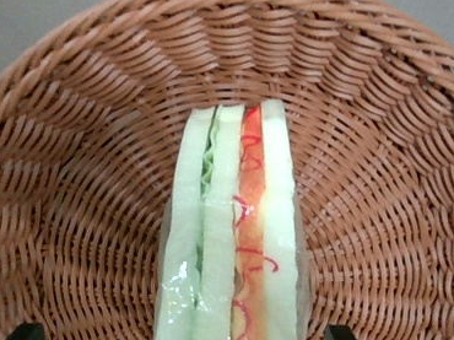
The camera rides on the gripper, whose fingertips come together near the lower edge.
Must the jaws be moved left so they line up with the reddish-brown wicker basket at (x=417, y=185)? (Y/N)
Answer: N
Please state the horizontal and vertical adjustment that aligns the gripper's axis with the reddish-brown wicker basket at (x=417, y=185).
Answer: right by 115 mm; up by 34 mm
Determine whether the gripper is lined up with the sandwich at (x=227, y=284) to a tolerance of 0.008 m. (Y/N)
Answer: N
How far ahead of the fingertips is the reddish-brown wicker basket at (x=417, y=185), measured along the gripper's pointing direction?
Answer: 94 mm
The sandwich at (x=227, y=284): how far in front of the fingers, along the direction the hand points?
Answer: 6 mm
